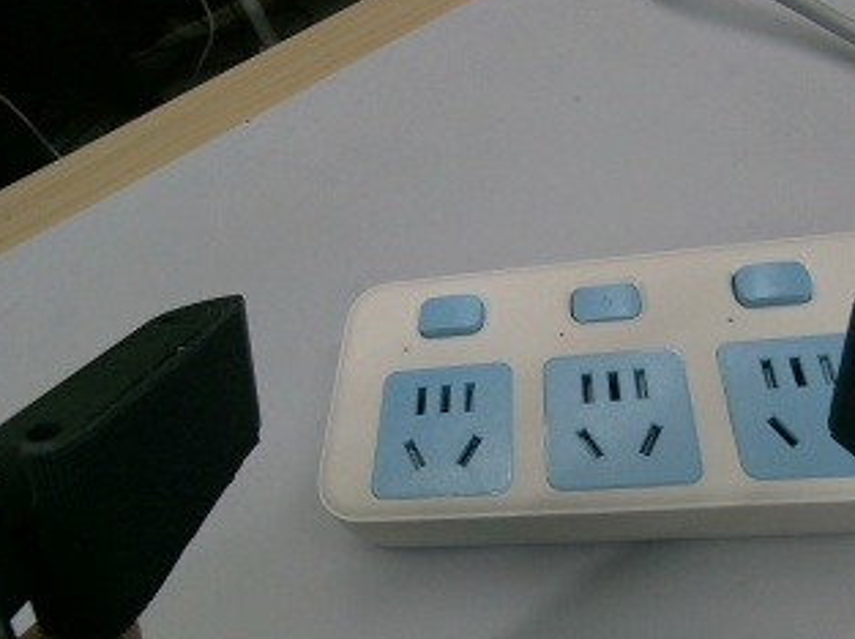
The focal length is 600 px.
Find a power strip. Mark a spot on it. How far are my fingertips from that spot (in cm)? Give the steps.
Where the fingertips would meet: pixel (550, 351), depth ≈ 11.4 cm
Power strip: pixel (577, 400), depth ≈ 14.3 cm
Ahead = object depth - fingertip depth = 14.3 - 11.4 = 2.9 cm
Right of the fingertips ≈ 0.9 cm
Down from the fingertips ≈ 1.4 cm
Straight-line distance = √(ahead² + right² + down²) = √(2.9² + 0.9² + 1.4²) = 3.3 cm
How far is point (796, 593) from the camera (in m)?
0.137
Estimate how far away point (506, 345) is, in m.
0.156
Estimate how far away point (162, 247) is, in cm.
25.1
